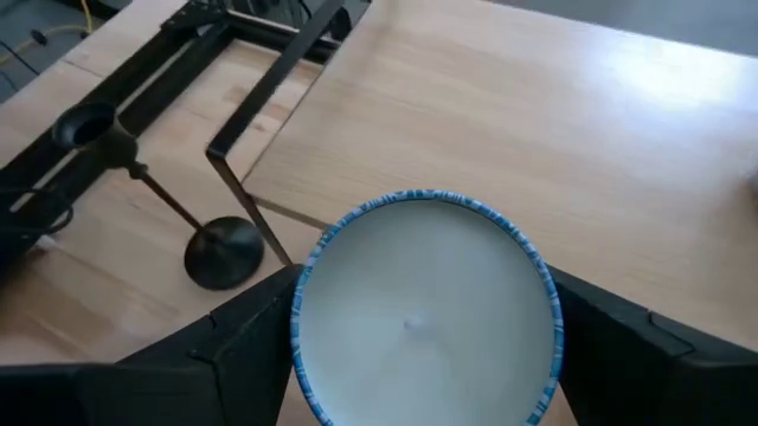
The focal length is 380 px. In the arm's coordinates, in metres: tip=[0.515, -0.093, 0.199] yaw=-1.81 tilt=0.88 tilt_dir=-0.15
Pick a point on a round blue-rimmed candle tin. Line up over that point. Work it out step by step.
Round blue-rimmed candle tin: pixel (423, 314)
Spot straight below the gripper: (422, 278)
Error right in the picture ≈ 0.000 m
Error up in the picture ≈ -0.014 m
Picture right, in the arm's axes = (cos(yaw), sin(yaw)) = (cos(-1.81), sin(-1.81)) = (-0.237, -0.972)
Picture up, in the arm's axes = (-sin(yaw), cos(yaw)) = (0.972, -0.237)
Move = error right · picture right + error up · picture up = 0.000 · (-0.237, -0.972) + (-0.014) · (0.972, -0.237) = (-0.014, 0.003) m
New position = tip + move = (0.515, -0.093) + (-0.014, 0.003) = (0.501, -0.090) m
Length of the move = √((-0.014)² + 0.003²) = 0.014 m
Already lined up (within 0.02 m)? 0.014 < 0.02, so yes
